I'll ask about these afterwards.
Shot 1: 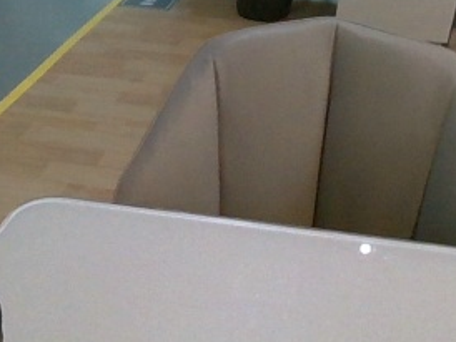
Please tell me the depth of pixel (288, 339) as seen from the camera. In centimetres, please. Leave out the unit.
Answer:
59.0
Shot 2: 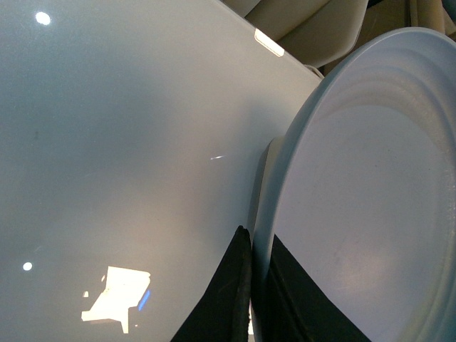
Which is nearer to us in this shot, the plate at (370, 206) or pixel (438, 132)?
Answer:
plate at (370, 206)
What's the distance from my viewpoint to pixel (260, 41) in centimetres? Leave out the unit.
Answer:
56.4
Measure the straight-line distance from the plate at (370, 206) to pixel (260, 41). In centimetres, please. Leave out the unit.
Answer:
50.5
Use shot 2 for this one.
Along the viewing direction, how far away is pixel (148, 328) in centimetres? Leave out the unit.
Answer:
37.6
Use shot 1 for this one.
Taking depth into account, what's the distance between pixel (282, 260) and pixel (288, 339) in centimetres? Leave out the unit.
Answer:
12.0
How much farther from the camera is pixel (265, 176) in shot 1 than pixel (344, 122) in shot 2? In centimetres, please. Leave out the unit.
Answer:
68.9
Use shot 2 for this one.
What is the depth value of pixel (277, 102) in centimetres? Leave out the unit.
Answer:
56.8
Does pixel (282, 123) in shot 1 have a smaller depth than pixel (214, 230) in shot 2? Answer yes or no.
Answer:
no
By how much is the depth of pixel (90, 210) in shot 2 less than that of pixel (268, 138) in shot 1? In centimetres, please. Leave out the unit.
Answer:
45.2
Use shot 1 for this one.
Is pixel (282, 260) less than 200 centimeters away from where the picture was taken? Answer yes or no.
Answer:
yes
